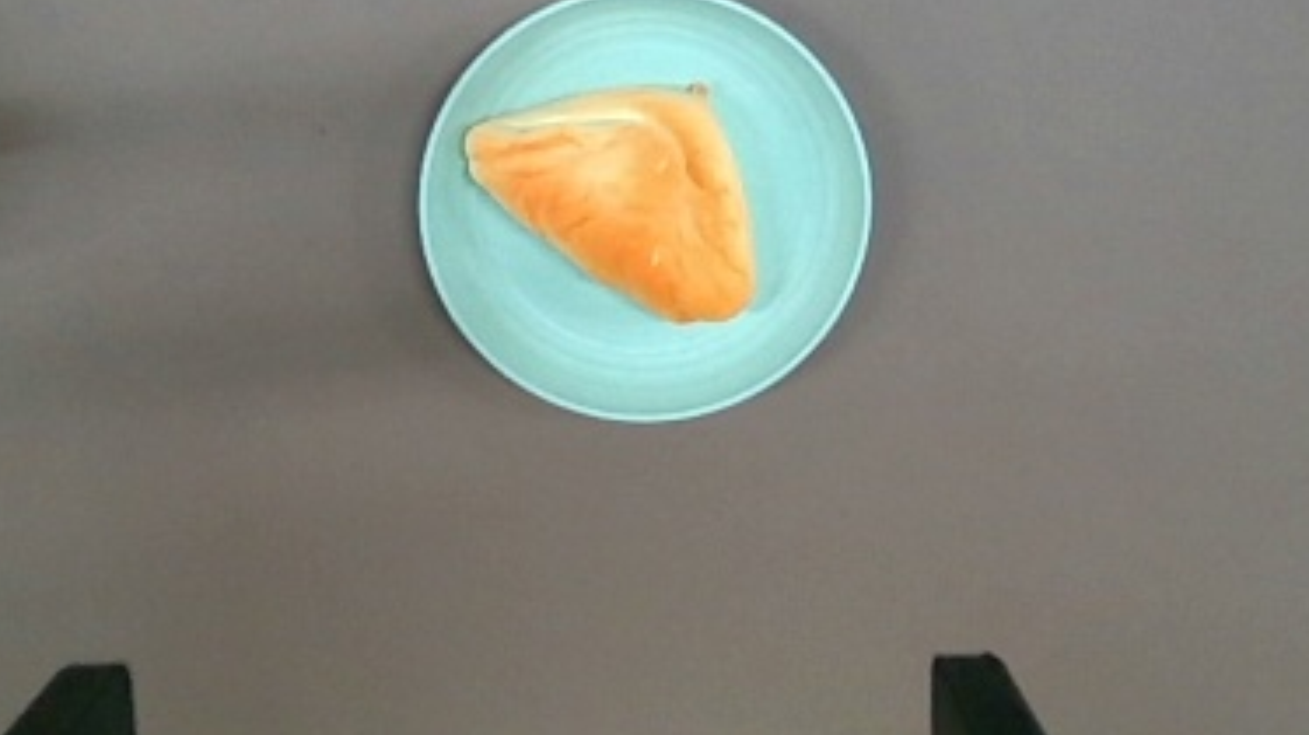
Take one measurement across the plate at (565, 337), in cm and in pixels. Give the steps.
Real span ≈ 19.9 cm
Edges: (421, 204), (869, 204)
Span in pixels = 869 - 421 = 448 px
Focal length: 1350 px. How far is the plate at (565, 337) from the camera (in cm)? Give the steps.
Depth = focal length * real span / span in pixels = 1350 * 19.9 / 448 = 60.0 cm
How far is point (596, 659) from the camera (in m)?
0.672
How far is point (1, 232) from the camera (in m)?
0.619
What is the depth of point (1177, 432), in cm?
64.4
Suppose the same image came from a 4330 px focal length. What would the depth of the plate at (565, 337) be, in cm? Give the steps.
Depth = focal length * real span / span in pixels = 4330 * 19.9 / 448 = 192.3 cm
